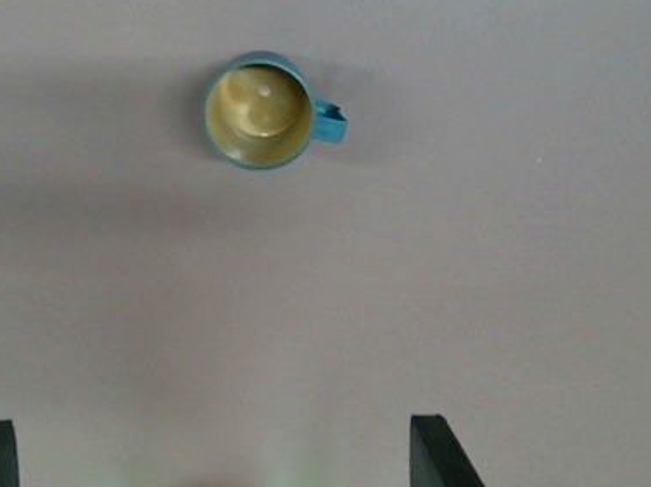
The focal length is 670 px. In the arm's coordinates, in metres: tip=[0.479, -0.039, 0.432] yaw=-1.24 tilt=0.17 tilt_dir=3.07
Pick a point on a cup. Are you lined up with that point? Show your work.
Cup: pixel (263, 114)
Going straight down, the gripper lands at: (273, 122)
Offset right in the picture ≈ -0.008 m
Offset up in the picture ≈ 0.007 m
Picture right, in the arm's axes = (cos(yaw), sin(yaw)) = (cos(-1.24), sin(-1.24)) = (0.325, -0.946)
Picture up, in the arm's axes = (-sin(yaw), cos(yaw)) = (0.946, 0.325)
Move = offset right × picture right + offset up × picture up = -0.008 × (0.325, -0.946) + 0.007 × (0.946, 0.325) = (0.004, 0.010) m
Target = tip + move = (0.479, -0.039) + (0.004, 0.010) = (0.483, -0.029) m
Length of the move = √(0.004² + 0.010²) = 0.011 m
Lined up (within 0.02 m)? 0.011 < 0.02, so yes
